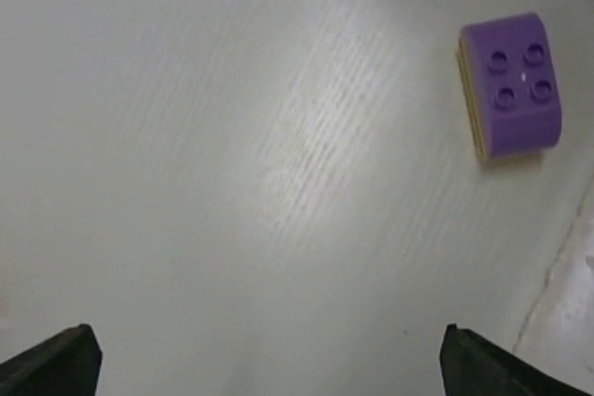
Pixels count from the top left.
**With the gripper opened to 0.02 metres, will the purple brick at (506, 54) fit between the fingers?**
No.

**Tell me the distance between the camera and the purple brick at (506, 54).**
About 0.278 metres.

**Estimate the actual length of the purple brick at (506, 54).**
About 0.059 metres.

